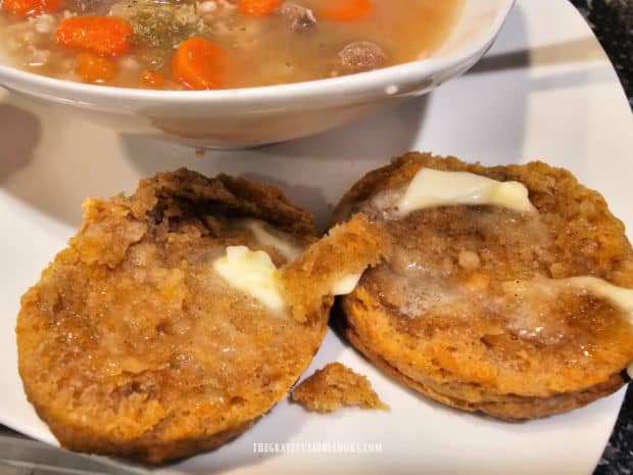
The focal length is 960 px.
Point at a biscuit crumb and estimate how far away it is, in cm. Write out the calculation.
Pixel: (336, 390)
Edges: (295, 389), (388, 406)
Span in the image = √((388 - 295)² + (406 - 389)²) = 95 px
Physical span ≈ 2.3 cm
Depth = focal length · physical span / span in the image = 960 · 2.3 / 95 = 23.2 cm
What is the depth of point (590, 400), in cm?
22.4
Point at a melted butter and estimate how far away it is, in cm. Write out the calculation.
Pixel: (461, 191)
Edges: (406, 190), (527, 193)
Span in the image = √((527 - 406)² + (193 - 190)²) = 121 px
Physical span ≈ 3.1 cm
Depth = focal length · physical span / span in the image = 960 · 3.1 / 121 = 24.6 cm
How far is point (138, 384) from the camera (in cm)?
21.8
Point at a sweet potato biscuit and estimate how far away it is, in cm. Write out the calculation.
Pixel: (166, 320)
Edges: (47, 421), (298, 209)
Span in the image = √((298 - 47)² + (421 - 209)²) = 329 px
Physical span ≈ 7.8 cm
Depth = focal length · physical span / span in the image = 960 · 7.8 / 329 = 22.8 cm
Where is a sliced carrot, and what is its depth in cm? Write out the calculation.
Pixel: (95, 35)
Edges: (55, 32), (131, 38)
Span in the image = √((131 - 55)² + (38 - 32)²) = 76 px
Physical span ≈ 2.1 cm
Depth = focal length · physical span / span in the image = 960 · 2.1 / 76 = 26.5 cm
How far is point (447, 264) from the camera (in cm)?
24.0
